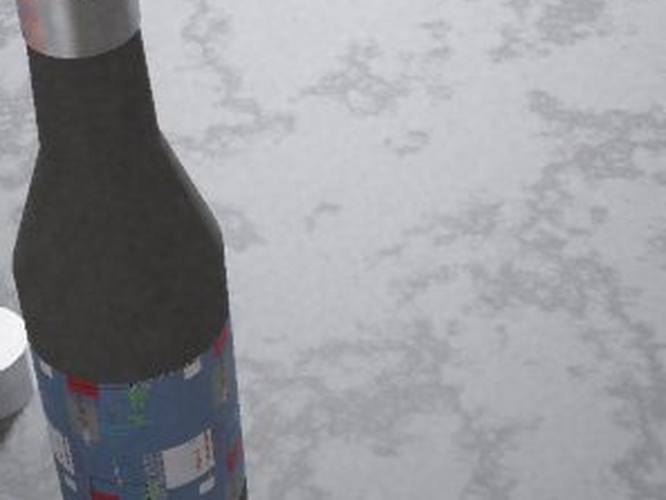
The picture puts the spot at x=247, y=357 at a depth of 24.1 inches.
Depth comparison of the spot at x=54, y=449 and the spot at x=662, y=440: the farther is the spot at x=662, y=440.
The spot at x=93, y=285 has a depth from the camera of 16.8 inches.
